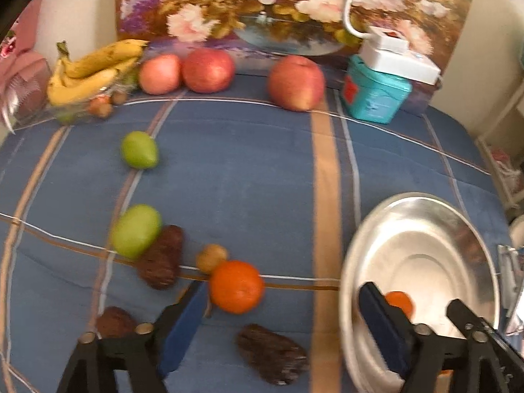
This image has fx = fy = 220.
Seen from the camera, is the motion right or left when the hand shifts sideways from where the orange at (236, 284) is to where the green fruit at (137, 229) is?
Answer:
left
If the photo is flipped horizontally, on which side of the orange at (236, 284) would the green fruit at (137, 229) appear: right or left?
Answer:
right
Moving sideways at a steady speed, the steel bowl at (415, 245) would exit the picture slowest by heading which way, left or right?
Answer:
left
